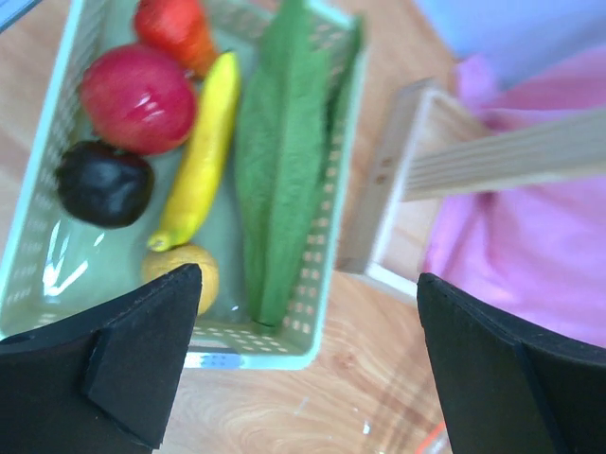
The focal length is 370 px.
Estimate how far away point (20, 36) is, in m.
0.272
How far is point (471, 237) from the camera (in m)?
0.483
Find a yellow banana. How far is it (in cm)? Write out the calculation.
Pixel: (206, 148)
Edges: (171, 247), (237, 60)
Apparent size = √((237 − 171)² + (247 − 60)²) = 198 px
Actual size ≈ 15.8 cm
Depth = focal length × actual size ÷ apparent size = 370 × 15.8 ÷ 198 = 29.5 cm
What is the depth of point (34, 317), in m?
0.245
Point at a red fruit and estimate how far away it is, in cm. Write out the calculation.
Pixel: (137, 96)
Edges: (93, 123), (185, 77)
Apparent size = √((185 − 93)² + (123 − 77)²) = 103 px
Actual size ≈ 7.0 cm
Depth = focal length × actual size ÷ apparent size = 370 × 7.0 ÷ 103 = 25.1 cm
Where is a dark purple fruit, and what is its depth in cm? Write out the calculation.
Pixel: (106, 182)
Edges: (90, 222), (116, 149)
Apparent size = √((116 − 90)² + (222 − 149)²) = 77 px
Actual size ≈ 5.4 cm
Depth = focal length × actual size ÷ apparent size = 370 × 5.4 ÷ 77 = 25.9 cm
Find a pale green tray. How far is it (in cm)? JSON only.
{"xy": [66, 265], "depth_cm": 27.7}
